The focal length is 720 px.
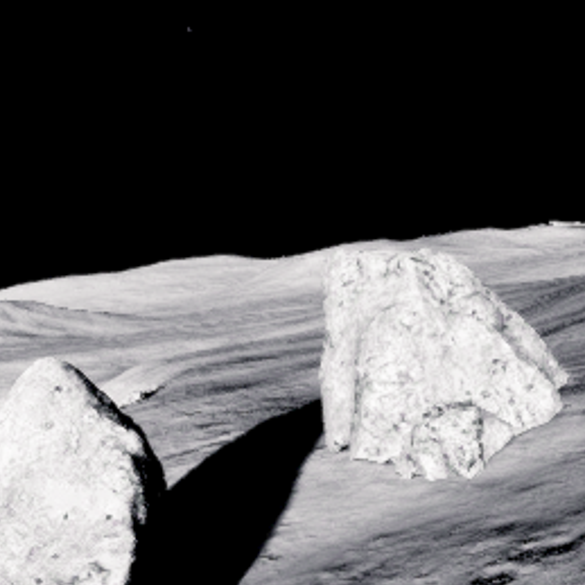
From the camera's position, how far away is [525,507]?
46.2 feet

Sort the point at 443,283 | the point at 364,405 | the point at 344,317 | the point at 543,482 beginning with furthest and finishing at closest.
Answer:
the point at 344,317, the point at 443,283, the point at 364,405, the point at 543,482

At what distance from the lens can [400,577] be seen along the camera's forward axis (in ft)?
42.9

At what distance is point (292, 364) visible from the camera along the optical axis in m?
64.9

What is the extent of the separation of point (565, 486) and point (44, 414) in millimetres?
10194

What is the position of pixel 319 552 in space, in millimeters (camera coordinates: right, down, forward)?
(696, 5634, 16180)

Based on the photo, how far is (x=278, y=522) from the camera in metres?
19.0

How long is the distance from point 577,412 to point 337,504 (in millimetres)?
6876

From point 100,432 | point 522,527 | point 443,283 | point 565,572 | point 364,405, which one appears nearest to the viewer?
point 565,572

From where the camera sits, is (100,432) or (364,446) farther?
(364,446)

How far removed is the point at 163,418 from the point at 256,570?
97.1 feet

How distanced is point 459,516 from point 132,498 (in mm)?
6566

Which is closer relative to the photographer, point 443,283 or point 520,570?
point 520,570

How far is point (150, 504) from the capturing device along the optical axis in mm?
13763

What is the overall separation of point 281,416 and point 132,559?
73.8 ft

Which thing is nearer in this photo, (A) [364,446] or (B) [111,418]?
(B) [111,418]

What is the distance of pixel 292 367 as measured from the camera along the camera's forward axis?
61.5 metres

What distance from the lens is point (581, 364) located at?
2505 cm

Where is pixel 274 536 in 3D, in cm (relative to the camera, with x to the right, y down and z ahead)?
(-31, 590, 1818)

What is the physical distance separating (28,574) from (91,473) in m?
1.83

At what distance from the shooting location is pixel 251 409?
3942cm

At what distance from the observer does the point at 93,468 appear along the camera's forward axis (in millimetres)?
13582

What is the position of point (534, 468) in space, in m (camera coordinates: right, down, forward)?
(5.62, 4.06, 16.36)
